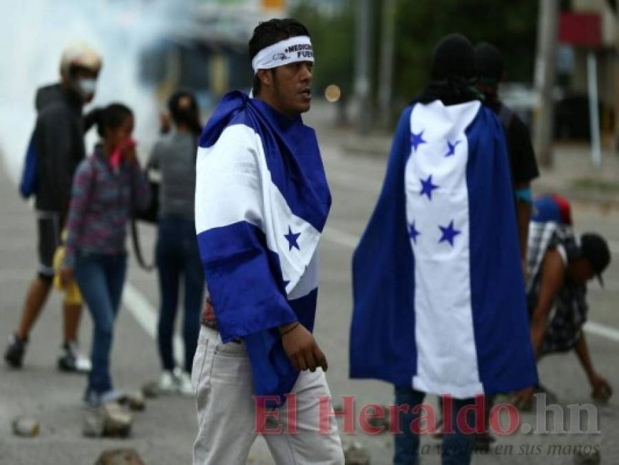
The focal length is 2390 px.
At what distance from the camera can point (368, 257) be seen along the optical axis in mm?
10585

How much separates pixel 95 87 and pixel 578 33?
56239mm

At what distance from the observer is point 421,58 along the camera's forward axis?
79.1 m

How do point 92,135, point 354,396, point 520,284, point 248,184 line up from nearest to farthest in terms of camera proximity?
point 248,184 → point 520,284 → point 354,396 → point 92,135

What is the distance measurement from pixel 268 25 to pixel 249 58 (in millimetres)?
231

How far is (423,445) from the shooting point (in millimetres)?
11918

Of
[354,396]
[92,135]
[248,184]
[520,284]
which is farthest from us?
[92,135]

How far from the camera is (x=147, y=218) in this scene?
14.5 metres

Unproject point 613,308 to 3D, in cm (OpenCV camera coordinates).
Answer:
(252, 63, 1982)

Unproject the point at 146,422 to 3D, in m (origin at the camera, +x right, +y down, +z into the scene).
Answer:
(-0.89, 1.04, 13.06)

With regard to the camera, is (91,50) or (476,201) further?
(91,50)

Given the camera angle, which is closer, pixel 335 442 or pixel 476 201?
pixel 335 442

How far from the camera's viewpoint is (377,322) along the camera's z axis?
10488 mm

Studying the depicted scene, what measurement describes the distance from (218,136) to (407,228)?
2.87 meters

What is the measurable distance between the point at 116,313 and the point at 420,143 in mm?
4352

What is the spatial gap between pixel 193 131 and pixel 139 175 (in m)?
0.58

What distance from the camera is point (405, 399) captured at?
10.4m

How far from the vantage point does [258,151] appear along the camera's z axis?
7441mm

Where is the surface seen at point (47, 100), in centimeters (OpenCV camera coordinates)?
(-167, -84, 1523)

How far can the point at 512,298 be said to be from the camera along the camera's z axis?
9.97m

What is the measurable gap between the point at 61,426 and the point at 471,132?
378 centimetres

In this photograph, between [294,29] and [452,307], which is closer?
[294,29]

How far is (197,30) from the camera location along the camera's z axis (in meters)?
65.3
